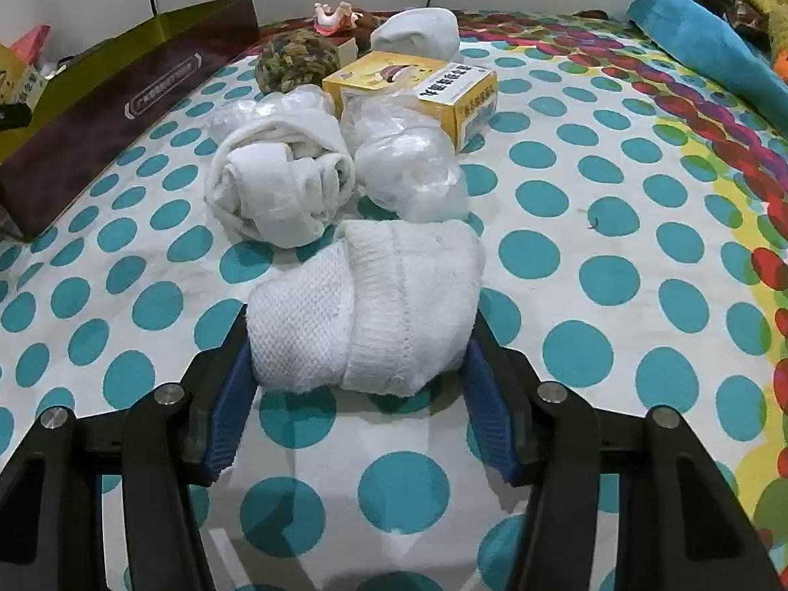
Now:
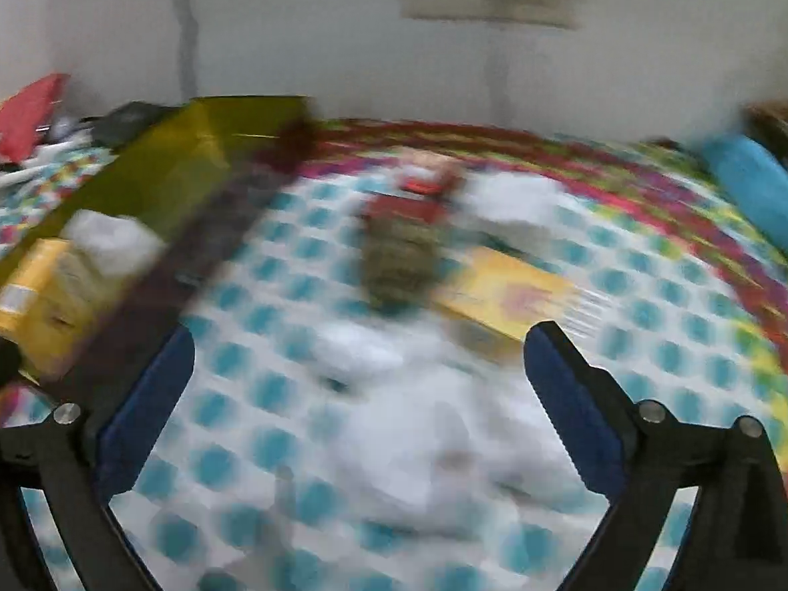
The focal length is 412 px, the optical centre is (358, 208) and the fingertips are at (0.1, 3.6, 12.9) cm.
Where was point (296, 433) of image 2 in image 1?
[192, 199]
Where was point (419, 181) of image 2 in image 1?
[324, 27]
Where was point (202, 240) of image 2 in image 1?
[143, 85]
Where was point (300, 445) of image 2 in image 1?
[193, 206]
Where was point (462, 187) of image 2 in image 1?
[369, 33]
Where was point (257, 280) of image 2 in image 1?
[187, 116]
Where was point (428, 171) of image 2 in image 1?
[330, 16]
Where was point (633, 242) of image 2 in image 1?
[543, 65]
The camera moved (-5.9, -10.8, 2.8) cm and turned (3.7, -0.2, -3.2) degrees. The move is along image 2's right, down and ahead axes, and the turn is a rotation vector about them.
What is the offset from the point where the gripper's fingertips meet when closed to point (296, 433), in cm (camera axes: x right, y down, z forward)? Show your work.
Match in image 1: (192, 199)
Lens distortion: too large to triangulate
Depth ≈ 18.1 cm
Right of the camera ≈ -3.1 cm
Down from the camera ≈ 11.2 cm
From the fingertips = (right, down, depth) − fingertips = (-3.1, 11.2, 18.1) − (0.1, 3.6, 12.9) = (-3.2, 7.6, 5.2) cm
Between the fingers? no
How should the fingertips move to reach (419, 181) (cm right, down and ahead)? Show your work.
Match in image 1: (324, 27)
Lens distortion: too large to triangulate
Depth ≈ 29.3 cm
Right of the camera = (x − centre x) × depth / focal length = (419 − 358) × 29.3 / 412 = 4.3 cm
Down from the camera = (y − centre y) × depth / focal length = (181 − 208) × 29.3 / 412 = -1.9 cm
From the fingertips = (right, down, depth) − fingertips = (4.3, -1.9, 29.3) − (0.1, 3.6, 12.9) = (4.2, -5.5, 16.4) cm
Between the fingers? no
